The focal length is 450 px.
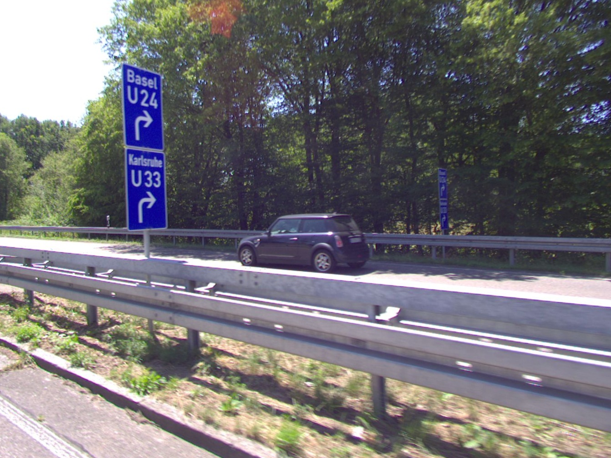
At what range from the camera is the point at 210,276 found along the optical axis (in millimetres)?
10979

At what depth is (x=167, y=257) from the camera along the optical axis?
15939mm

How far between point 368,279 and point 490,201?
285 inches

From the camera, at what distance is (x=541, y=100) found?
1403 cm

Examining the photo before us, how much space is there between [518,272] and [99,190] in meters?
26.6

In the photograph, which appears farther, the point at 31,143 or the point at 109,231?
the point at 31,143

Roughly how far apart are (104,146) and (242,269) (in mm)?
21358

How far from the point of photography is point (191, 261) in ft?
47.2

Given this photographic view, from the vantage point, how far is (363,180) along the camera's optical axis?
17977mm

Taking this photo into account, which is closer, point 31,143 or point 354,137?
point 354,137

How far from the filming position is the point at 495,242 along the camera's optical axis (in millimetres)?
12386

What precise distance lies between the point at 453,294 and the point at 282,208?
1300 cm

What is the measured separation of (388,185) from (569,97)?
6671 mm

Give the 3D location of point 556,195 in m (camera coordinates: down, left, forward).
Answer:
(-1.09, -8.22, 15.80)

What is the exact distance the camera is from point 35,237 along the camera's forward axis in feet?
103

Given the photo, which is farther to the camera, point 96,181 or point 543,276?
point 96,181

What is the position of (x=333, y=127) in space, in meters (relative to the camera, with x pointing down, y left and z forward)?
(-4.86, -1.32, 22.45)

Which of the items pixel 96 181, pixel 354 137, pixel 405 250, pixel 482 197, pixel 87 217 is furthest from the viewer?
pixel 96 181

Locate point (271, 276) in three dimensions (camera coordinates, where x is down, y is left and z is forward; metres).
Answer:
(1.08, 0.81, 10.68)

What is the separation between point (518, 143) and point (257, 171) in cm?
1218

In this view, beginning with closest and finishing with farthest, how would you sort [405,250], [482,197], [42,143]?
[405,250] → [482,197] → [42,143]

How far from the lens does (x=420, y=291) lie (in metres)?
8.70

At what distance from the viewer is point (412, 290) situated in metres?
8.81
